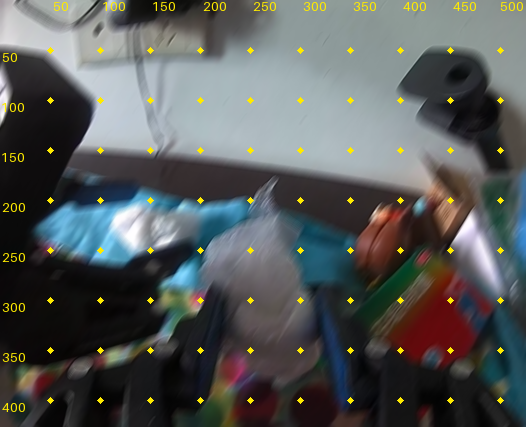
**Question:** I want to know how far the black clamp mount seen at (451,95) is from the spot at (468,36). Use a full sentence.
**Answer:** A straight line from the black clamp mount seen at (451,95) to the spot at (468,36) would be 10.0 centimeters long.

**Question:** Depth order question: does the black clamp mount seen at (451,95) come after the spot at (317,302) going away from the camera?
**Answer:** yes

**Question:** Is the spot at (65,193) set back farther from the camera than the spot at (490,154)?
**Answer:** no

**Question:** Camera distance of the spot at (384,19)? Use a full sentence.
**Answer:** The distance between the lens and the spot at (384,19) is 19.1 centimeters.

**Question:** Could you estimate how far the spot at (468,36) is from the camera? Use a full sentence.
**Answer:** The spot at (468,36) lies at roughly 17.3 centimeters from the camera.

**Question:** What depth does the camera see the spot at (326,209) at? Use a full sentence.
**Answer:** The range from the camera to the spot at (326,209) is 26.2 centimeters.

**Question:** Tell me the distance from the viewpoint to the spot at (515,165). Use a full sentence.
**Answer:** The camera sees the spot at (515,165) at a depth of 23.5 centimeters.

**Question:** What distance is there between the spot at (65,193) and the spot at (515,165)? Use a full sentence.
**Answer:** The 3D distance between the spot at (65,193) and the spot at (515,165) comes to 42.5 centimeters.

